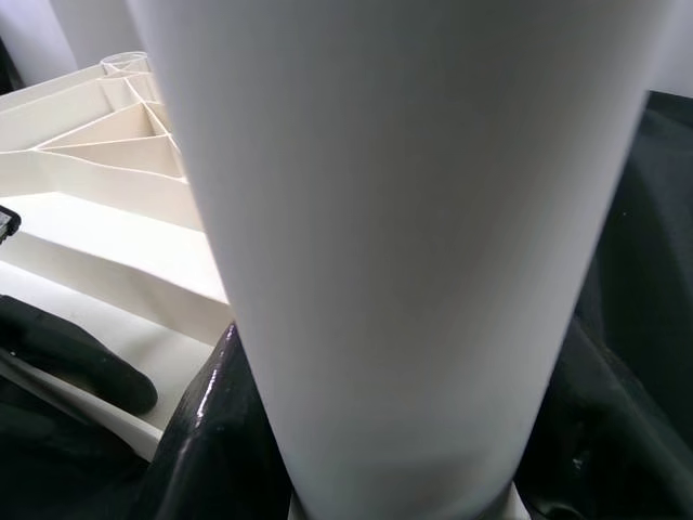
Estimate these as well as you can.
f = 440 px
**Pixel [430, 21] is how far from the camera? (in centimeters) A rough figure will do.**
4 centimetres

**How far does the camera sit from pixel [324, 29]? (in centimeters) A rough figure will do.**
4 centimetres

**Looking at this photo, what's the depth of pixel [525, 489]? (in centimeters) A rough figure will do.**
6 centimetres

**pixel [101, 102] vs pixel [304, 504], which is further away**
pixel [101, 102]

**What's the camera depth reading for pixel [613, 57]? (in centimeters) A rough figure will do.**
4 centimetres

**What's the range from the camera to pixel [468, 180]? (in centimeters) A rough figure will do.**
5 centimetres

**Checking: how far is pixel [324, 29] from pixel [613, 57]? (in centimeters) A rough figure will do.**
3 centimetres

